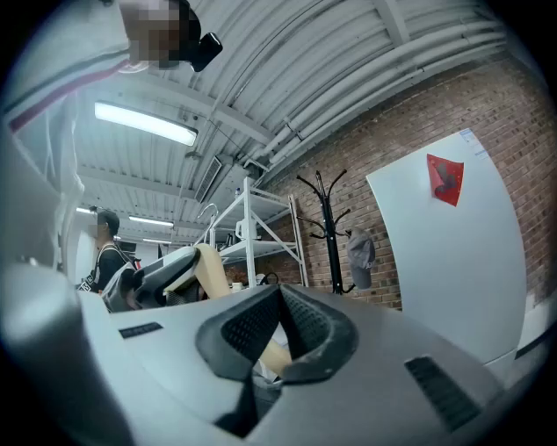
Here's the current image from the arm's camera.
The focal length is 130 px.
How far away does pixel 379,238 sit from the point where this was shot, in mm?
914
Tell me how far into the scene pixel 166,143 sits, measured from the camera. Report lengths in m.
1.400
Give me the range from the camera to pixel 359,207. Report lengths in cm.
105.7
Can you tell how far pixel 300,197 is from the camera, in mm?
1569
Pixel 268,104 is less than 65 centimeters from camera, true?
no
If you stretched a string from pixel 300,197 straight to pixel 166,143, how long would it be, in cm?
207.3
